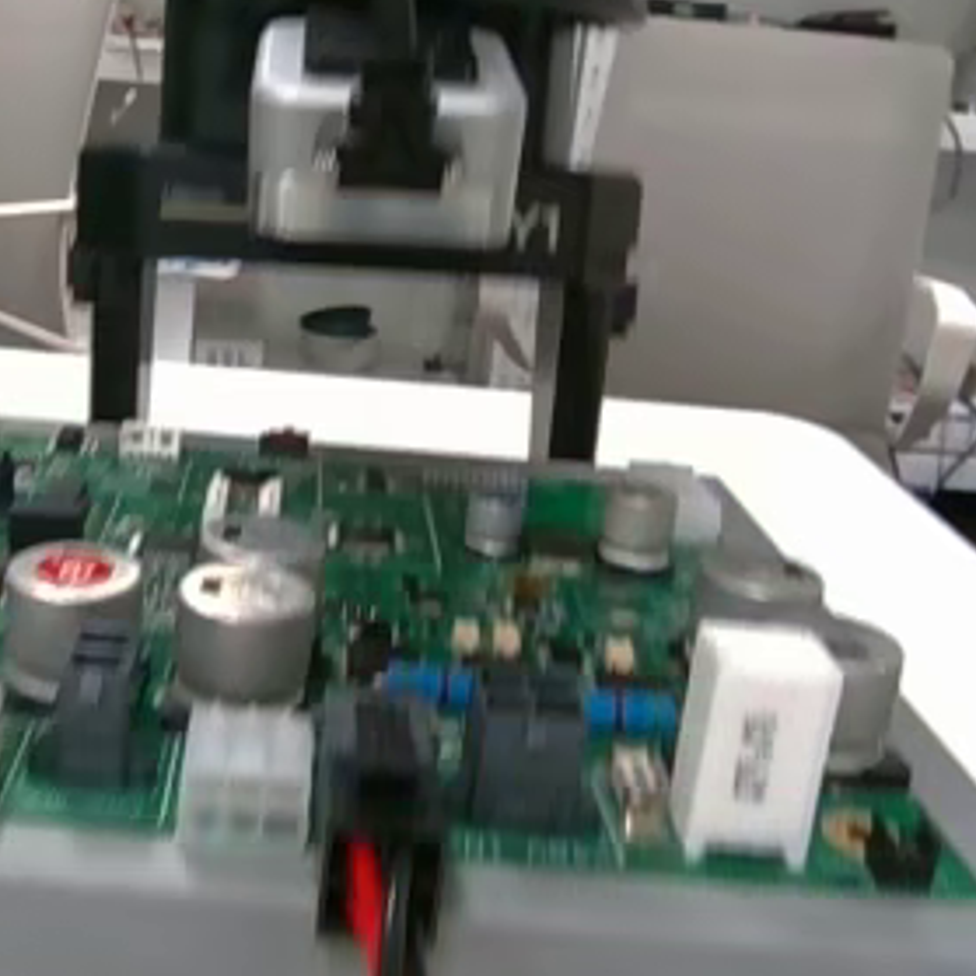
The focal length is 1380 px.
How far from the camera would you say the white connector located at (236, 781) is?
=> around 15.1 centimeters
What's the minimum gripper opening that fits around the white connector located at (236, 781)?
=> around 1.5 centimeters
